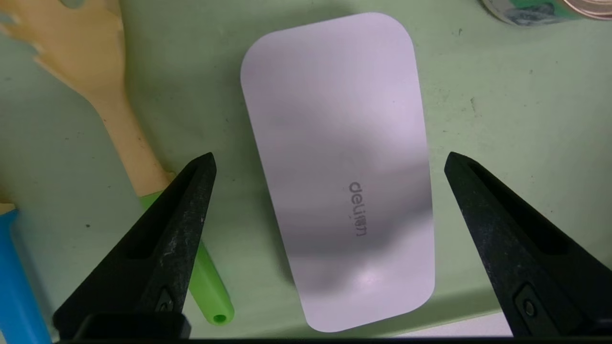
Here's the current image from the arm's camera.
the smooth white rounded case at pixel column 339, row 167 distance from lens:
0.113 m.
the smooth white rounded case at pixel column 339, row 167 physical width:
0.062 m.
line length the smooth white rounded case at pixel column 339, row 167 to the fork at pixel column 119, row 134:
0.084 m.
